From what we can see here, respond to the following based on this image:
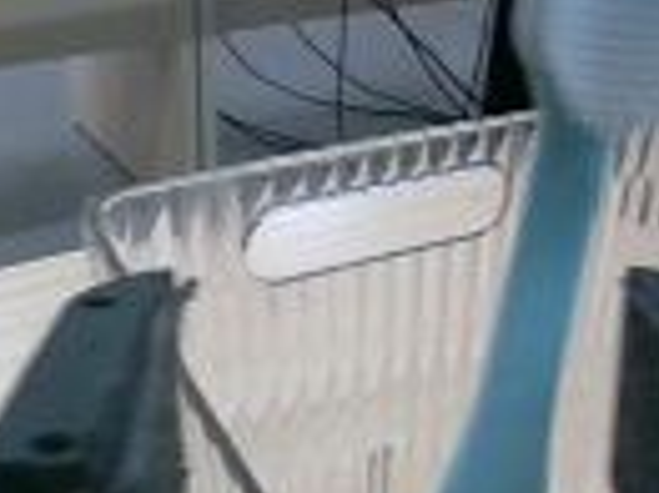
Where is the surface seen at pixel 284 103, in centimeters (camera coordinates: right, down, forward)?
(-8.8, -28.2, 216.9)

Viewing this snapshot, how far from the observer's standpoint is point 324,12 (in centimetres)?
168.7

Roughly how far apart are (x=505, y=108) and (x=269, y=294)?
1.34 m

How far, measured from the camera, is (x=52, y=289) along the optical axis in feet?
1.23

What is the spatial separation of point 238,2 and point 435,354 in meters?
1.47

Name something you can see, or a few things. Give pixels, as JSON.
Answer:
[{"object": "light-blue toothbrush", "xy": [520, 404]}]

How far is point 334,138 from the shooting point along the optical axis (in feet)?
6.70

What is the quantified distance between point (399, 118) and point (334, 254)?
6.227 feet

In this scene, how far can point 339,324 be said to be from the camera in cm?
20.1

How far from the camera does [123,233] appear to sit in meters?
0.17

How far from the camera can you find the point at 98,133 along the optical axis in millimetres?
2050

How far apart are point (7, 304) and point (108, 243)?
217 millimetres

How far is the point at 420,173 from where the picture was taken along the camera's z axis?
0.20 metres

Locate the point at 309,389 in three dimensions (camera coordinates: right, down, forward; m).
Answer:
(-0.004, 0.027, 0.204)

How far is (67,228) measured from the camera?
5.954ft
